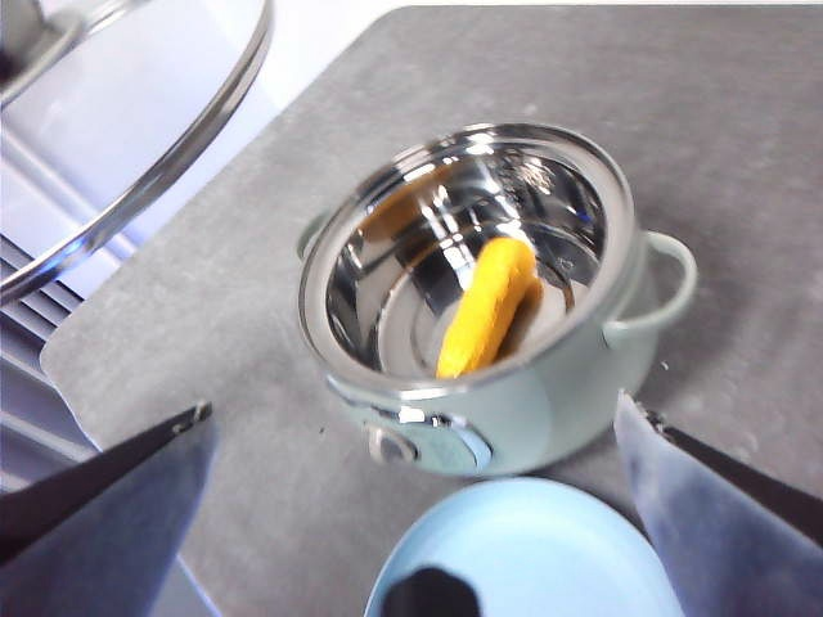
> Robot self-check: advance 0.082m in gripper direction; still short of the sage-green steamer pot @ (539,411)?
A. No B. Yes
B.
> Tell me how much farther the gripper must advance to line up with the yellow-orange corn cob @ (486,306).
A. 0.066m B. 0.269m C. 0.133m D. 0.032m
B.
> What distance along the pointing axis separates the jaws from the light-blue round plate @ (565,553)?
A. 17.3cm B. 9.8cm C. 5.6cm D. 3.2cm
A.
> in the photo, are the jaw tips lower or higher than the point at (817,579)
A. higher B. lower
A.
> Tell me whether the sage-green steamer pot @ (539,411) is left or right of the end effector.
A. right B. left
A.
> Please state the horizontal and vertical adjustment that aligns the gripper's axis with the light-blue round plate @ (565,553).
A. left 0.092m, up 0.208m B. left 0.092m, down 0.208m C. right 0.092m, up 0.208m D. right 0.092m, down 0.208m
D.
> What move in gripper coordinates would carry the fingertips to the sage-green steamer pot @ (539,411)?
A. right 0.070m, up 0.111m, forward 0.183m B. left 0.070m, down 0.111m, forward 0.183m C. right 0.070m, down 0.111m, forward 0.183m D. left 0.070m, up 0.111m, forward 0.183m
C.
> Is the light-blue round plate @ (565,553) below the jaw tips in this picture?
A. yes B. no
A.
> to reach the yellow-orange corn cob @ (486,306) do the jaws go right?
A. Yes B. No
A.
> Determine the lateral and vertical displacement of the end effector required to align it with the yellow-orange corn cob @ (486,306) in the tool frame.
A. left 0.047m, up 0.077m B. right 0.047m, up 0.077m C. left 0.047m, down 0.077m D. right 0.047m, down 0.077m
D.
